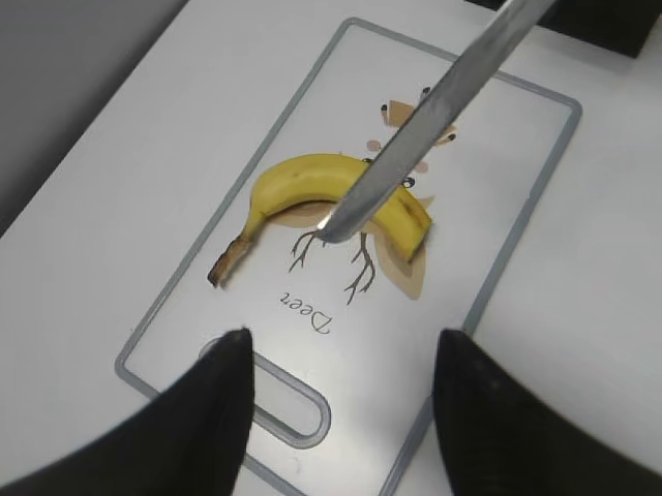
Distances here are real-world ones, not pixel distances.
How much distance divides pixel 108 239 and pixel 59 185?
75 millimetres

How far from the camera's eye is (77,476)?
0.064 metres

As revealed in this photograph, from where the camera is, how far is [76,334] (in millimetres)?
411

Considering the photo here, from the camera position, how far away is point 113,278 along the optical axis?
42.1 centimetres

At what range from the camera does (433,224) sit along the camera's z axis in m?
0.391

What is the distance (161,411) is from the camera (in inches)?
3.23

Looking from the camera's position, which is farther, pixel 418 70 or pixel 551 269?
pixel 418 70

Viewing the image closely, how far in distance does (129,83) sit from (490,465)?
1.590 feet

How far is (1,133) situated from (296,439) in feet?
1.134

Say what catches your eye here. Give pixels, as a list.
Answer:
- blade (414, 135)

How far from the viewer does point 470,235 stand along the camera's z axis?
385 mm

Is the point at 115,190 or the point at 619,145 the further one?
the point at 115,190

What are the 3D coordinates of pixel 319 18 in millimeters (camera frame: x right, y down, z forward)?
(-13, -195, 469)

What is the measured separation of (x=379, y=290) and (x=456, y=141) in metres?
0.137

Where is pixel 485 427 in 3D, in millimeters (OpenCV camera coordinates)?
(25, 33, 85)

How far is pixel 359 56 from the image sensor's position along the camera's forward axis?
0.448 m

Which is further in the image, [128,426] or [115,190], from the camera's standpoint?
[115,190]

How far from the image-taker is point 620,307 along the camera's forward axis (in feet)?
1.173
